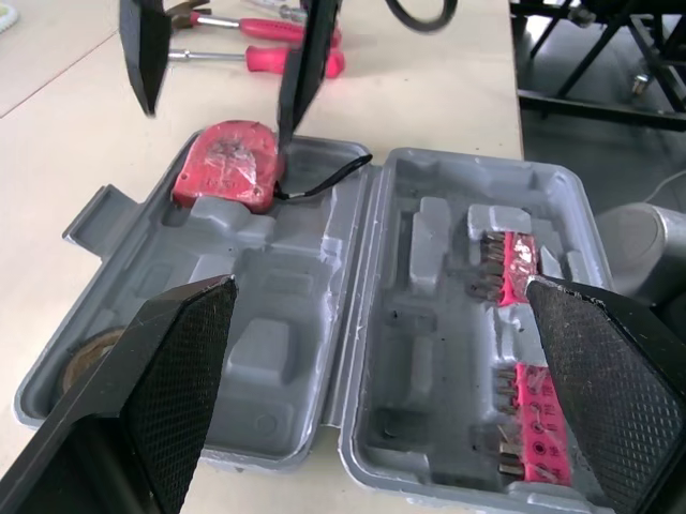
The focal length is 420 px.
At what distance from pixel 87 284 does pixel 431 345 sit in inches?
6.37

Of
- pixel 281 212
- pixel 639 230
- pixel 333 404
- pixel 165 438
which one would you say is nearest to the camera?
pixel 165 438

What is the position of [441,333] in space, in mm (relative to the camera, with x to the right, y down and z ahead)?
(45, 36, 197)

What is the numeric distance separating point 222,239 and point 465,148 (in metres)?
0.183

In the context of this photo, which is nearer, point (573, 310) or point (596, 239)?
point (573, 310)

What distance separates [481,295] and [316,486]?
0.383 ft

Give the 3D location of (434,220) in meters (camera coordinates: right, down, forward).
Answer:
(0.050, -0.020, 0.234)

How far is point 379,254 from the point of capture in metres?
0.213

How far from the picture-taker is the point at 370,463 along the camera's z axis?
14.7 centimetres

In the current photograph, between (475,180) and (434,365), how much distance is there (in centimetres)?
13.1

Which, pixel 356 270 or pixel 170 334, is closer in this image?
pixel 170 334

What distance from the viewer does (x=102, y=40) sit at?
1.365ft

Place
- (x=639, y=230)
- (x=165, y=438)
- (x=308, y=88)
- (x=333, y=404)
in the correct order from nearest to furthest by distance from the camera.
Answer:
(x=165, y=438), (x=333, y=404), (x=308, y=88), (x=639, y=230)

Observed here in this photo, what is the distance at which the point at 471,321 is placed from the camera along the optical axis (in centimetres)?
20.1

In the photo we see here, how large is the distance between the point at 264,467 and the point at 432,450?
0.065 metres

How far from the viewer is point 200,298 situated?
0.262ft

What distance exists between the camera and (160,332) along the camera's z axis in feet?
0.219

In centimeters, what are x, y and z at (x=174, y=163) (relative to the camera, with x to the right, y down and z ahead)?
(-10.5, -5.8, 26.0)

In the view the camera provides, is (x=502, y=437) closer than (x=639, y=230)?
Yes

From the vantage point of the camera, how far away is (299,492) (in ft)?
0.511

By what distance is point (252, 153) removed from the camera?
253 mm

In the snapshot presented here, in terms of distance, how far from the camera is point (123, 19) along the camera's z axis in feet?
0.662

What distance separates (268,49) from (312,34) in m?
0.196
